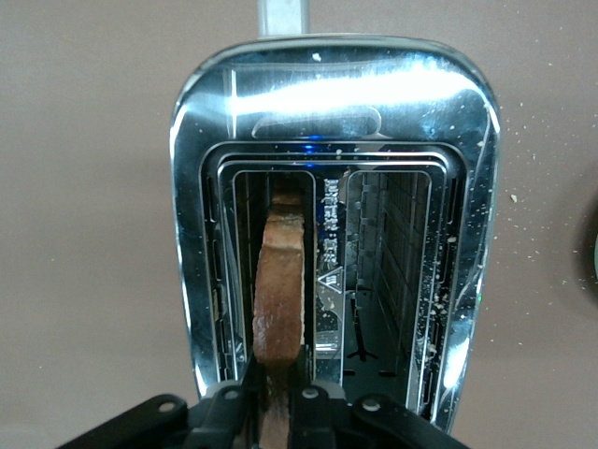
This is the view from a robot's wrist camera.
The distance from the camera to pixel column 7, row 165 is 0.35 m.
The camera is separated from pixel column 548, row 191 by 0.34 m.
The camera sees pixel column 32, row 325 at a depth of 0.41 m.
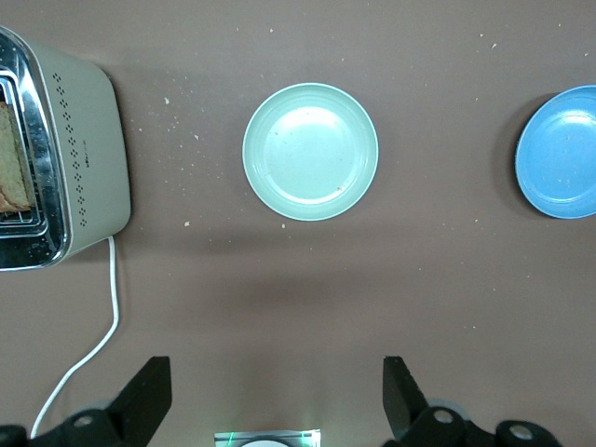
The distance from the camera to pixel column 237, row 319 is 0.61 m.
The camera is separated from pixel column 147, row 217 by 0.56 m.
The camera sees pixel column 420, row 28 at a depth of 0.52 m.
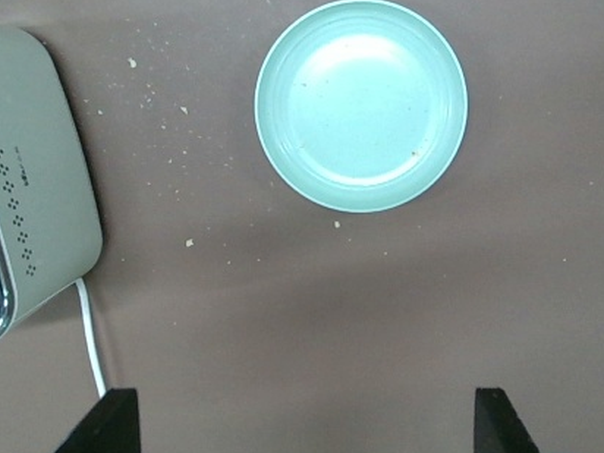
The distance from the camera to pixel column 147, row 308 is 0.61 m.
The camera is separated from pixel column 364, row 362 by 0.61 m.
The camera sees pixel column 285, row 381 at a depth of 0.63 m.
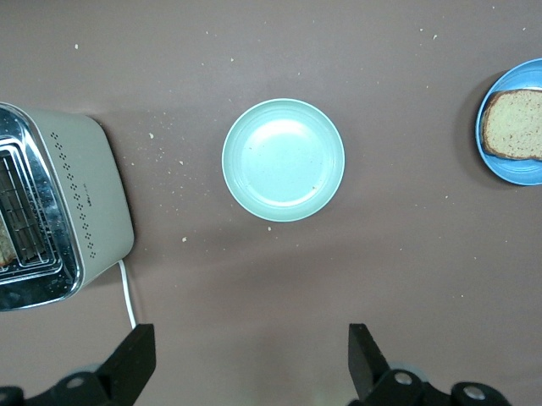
The distance from the camera to pixel column 345, row 106 is 0.54 m.
The camera is separated from pixel column 97, row 52 by 0.52 m.
The camera sees pixel column 10, row 225 at a depth of 0.40 m.
